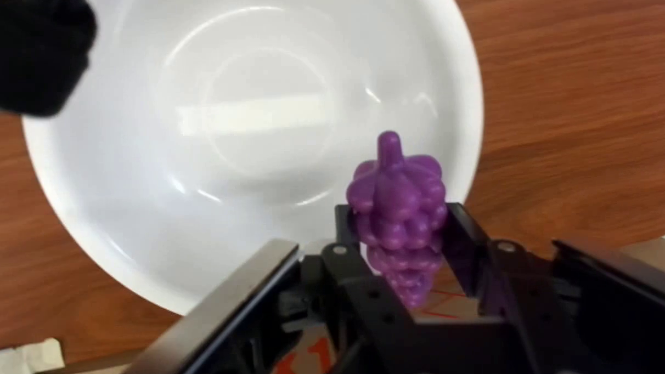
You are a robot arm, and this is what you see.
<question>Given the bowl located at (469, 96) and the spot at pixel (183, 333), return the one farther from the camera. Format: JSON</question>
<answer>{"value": "bowl located at (469, 96)"}</answer>
